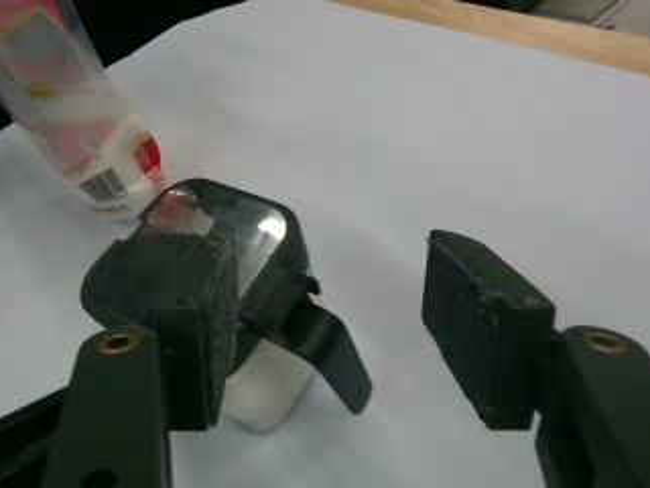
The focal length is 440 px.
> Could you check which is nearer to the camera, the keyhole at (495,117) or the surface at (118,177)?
can't see any keyhole
> Where in the image can you see a jar?
(254,230)
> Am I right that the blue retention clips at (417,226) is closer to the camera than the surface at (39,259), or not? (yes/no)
not visible
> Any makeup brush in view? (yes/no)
no
